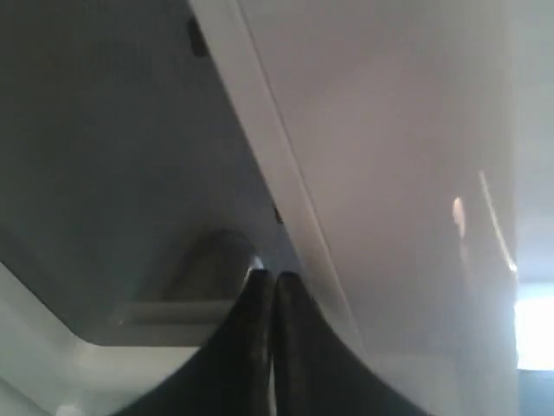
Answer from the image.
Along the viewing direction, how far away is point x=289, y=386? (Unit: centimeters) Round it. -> 7
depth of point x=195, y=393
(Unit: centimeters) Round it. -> 6
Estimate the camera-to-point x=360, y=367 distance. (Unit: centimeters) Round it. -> 8
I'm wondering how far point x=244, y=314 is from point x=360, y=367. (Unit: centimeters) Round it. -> 3
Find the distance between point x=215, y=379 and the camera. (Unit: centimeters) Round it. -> 7
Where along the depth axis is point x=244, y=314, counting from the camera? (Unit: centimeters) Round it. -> 9
